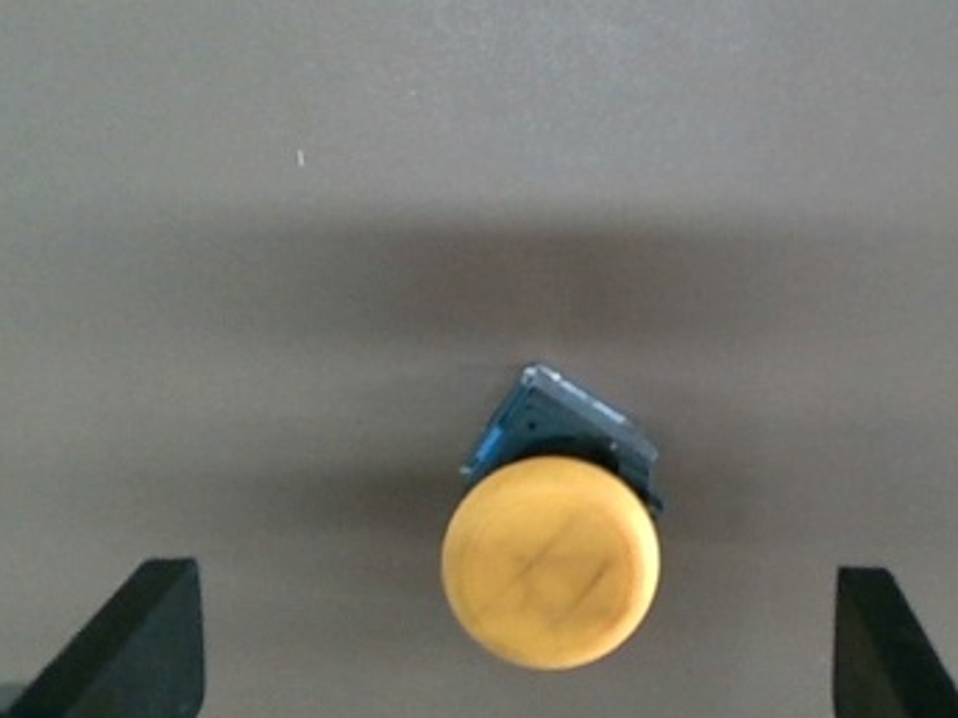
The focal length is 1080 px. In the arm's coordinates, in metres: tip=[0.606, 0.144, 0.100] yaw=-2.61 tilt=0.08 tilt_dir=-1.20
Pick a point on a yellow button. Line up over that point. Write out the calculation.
Yellow button: at (550, 566)
Going straight down, the gripper lands at: (535, 537)
Error right in the image ≈ 0.003 m
Error up in the image ≈ -0.005 m
Image right, in the arm's axes = (cos(yaw), sin(yaw)) = (cos(-2.61), sin(-2.61)) = (-0.862, -0.507)
Image up, in the arm's axes = (-sin(yaw), cos(yaw)) = (0.507, -0.862)
Move = error right · image right + error up · image up = 0.003 · (-0.862, -0.507) + (-0.005) · (0.507, -0.862) = (-0.005, 0.003) m
Target = tip + move = (0.606, 0.144) + (-0.005, 0.003) = (0.601, 0.147) m
Length of the move = √((-0.005)² + 0.003²) = 0.006 m
Lined up before the move (within 0.02 m)? 0.006 < 0.02, so yes
